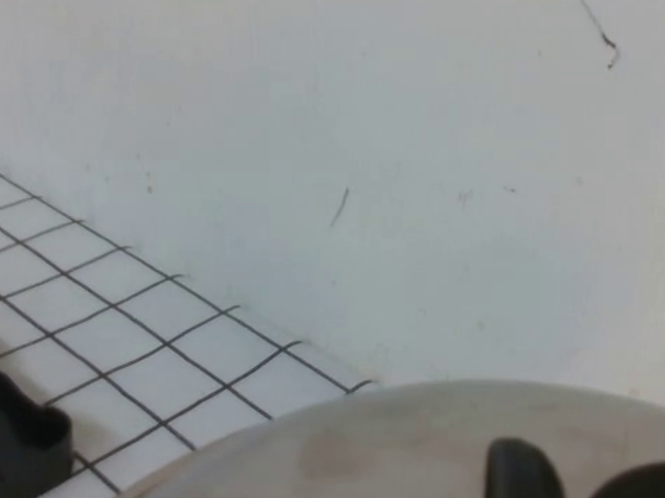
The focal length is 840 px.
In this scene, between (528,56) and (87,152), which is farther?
(87,152)

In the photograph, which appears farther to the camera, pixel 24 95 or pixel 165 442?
pixel 24 95

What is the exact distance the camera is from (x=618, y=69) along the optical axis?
311 millimetres

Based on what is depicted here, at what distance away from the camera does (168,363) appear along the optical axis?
0.492 meters

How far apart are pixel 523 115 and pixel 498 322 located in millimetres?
96

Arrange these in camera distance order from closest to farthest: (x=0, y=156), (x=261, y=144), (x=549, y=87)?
(x=549, y=87) < (x=261, y=144) < (x=0, y=156)

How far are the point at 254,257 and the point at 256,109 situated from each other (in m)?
0.087

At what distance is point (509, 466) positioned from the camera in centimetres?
10.5

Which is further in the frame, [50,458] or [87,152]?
[87,152]

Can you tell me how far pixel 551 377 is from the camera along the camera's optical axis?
373 mm

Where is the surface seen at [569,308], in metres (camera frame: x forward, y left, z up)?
(0.357, -0.100, -0.025)

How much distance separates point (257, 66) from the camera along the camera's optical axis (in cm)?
42.7

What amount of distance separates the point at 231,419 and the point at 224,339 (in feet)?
0.218

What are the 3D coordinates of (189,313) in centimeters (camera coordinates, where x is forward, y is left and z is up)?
(52.9, 9.0, -4.0)

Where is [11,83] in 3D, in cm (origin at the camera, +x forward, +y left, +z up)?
(58.2, 21.6, 11.2)

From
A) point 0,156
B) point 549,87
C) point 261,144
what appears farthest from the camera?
point 0,156

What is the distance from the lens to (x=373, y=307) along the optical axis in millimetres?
431

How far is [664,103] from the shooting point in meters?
0.304

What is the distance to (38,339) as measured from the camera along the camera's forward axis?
0.503 meters

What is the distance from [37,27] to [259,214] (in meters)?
0.202

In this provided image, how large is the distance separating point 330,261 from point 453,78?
12.4 cm

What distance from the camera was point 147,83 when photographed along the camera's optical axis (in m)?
0.489

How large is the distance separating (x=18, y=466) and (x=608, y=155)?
291 mm
